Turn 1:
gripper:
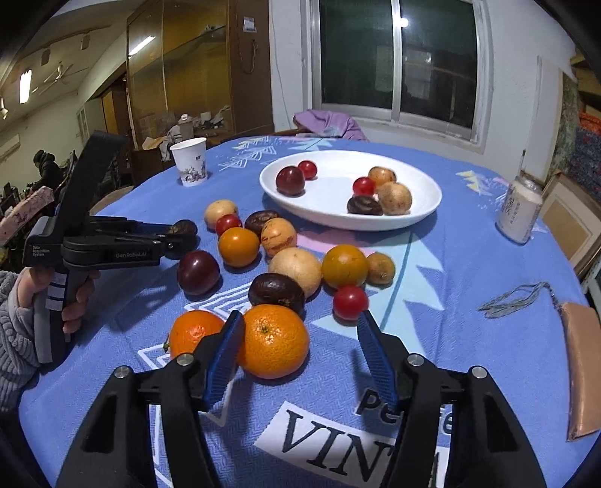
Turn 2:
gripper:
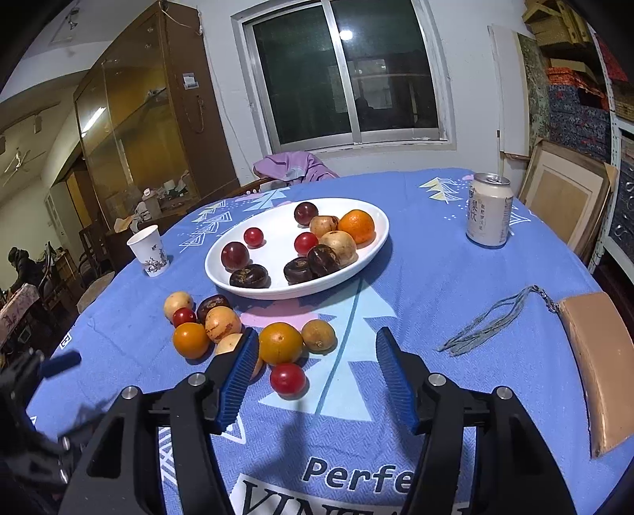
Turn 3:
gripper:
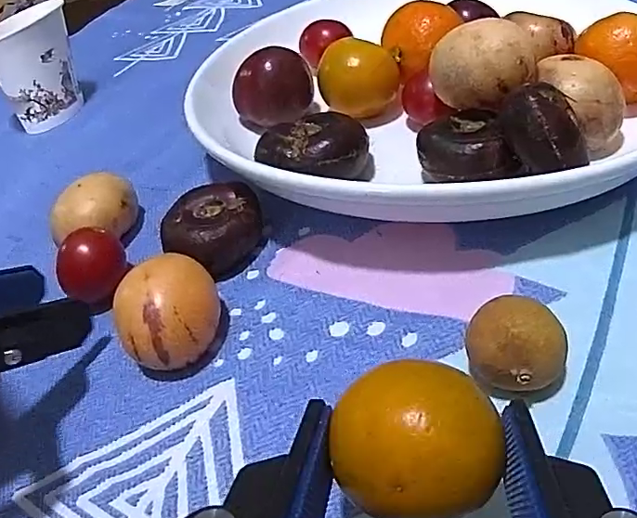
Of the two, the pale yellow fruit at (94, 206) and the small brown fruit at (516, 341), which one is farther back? The pale yellow fruit sits farther back.
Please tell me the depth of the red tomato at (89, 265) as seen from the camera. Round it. 21 centimetres from the camera.
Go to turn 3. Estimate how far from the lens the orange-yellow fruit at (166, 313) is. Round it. That's 18 centimetres.
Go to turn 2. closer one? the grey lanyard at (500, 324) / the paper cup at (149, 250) The grey lanyard sits closer.
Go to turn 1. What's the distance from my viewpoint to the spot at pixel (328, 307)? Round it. Depth: 18 centimetres.
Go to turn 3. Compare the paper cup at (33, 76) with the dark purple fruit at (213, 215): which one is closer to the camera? The dark purple fruit, I think.
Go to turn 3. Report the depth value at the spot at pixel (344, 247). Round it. The camera is 22 centimetres from the spot at pixel (344, 247).
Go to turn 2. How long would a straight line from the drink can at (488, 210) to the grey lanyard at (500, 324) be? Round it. They're about 15 centimetres apart.
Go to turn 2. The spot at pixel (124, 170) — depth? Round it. Approximately 135 centimetres.
